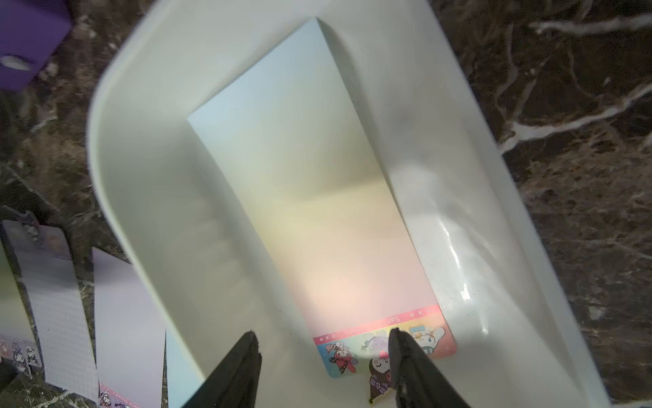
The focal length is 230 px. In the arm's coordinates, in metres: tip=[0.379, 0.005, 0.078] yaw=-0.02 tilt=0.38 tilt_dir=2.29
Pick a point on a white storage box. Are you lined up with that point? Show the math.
White storage box: pixel (115, 183)
Going straight down, the gripper lands at: (349, 269)
Gap right in the picture ≈ -0.113 m
Gap up in the picture ≈ 0.058 m
Picture right, in the arm's axes = (cos(yaw), sin(yaw)) = (cos(-0.02), sin(-0.02)) = (1.000, -0.020)
Picture up, in the arm's axes = (-sin(yaw), cos(yaw)) = (0.020, 1.000)
Move = gap right * picture right + gap up * picture up = -0.113 * (1.000, -0.020) + 0.058 * (0.020, 1.000) = (-0.112, 0.060) m
New position = tip + move = (0.379, 0.005) + (-0.112, 0.060) = (0.267, 0.065) m
Length of the move = sqrt((-0.112)^2 + 0.060^2) = 0.127 m
Lined up (within 0.02 m)? 0.127 >= 0.02, so no
